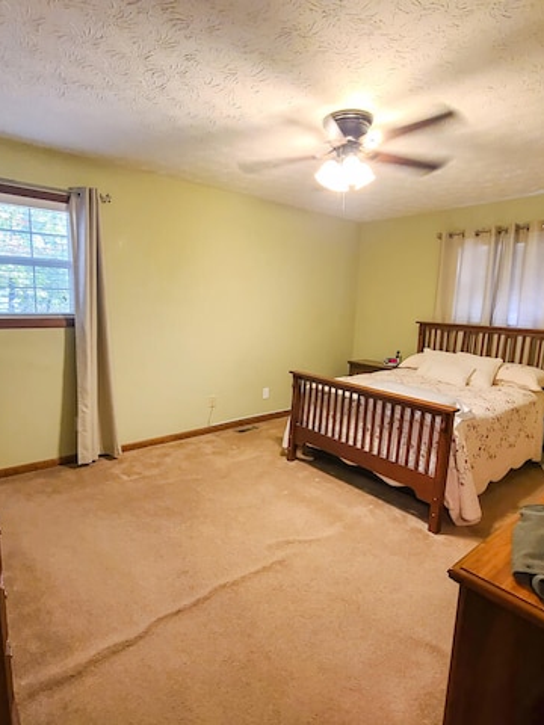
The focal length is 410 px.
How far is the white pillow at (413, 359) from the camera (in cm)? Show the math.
Edge pixels: (399, 367), (431, 349)
True span ~ 38.2 cm
Span in pixels = sqrt((431 - 399)**2 + (367 - 349)**2) = 37 px
Depth = focal length * true span / span in pixels = 410 * 38.2 / 37 = 423.3 cm
